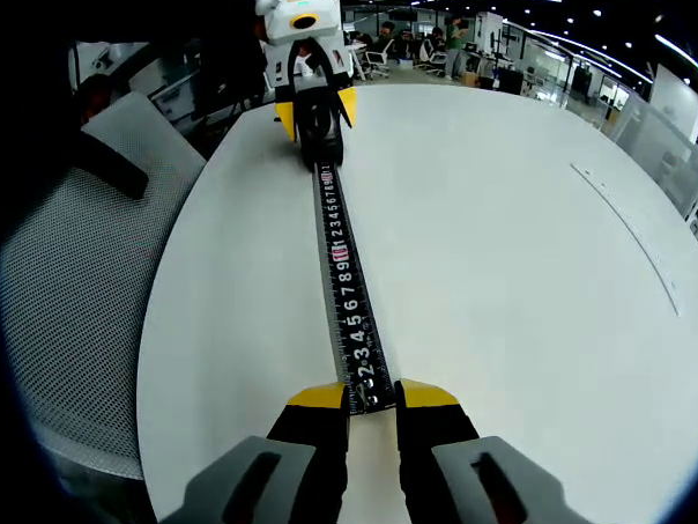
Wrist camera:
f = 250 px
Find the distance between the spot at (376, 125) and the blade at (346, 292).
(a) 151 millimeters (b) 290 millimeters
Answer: b
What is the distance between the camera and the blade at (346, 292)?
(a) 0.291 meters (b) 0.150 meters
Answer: b
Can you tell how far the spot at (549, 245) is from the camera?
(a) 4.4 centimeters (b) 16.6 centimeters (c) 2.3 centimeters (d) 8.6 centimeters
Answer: b
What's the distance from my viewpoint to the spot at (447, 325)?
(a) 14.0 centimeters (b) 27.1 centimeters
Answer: a
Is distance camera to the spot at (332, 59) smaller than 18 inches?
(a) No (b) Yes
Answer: b
